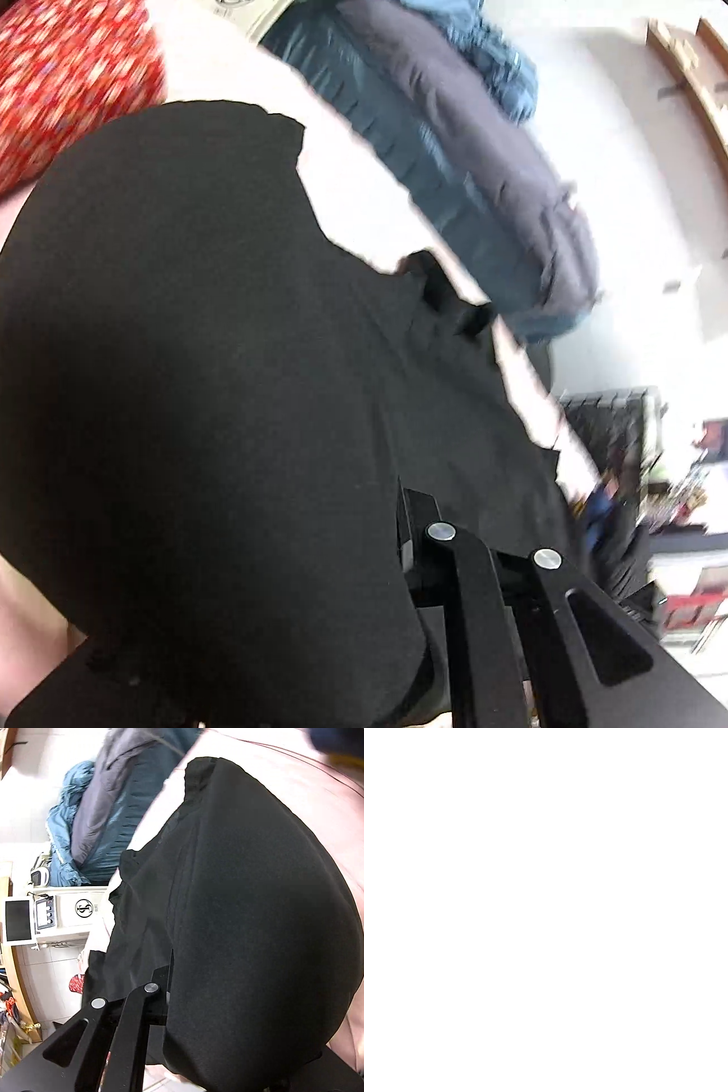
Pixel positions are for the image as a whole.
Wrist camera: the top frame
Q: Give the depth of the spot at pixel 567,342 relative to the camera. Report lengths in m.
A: Around 1.428 metres
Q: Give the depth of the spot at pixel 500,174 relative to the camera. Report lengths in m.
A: Around 0.676 metres
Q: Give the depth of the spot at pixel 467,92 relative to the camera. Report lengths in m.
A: Around 0.708 metres
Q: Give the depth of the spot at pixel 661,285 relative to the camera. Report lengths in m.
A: Around 1.000 metres
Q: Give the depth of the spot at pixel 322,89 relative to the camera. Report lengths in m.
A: Around 0.804 metres
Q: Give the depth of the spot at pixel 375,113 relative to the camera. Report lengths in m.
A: Around 0.754 metres
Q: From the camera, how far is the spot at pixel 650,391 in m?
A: Around 1.125 metres
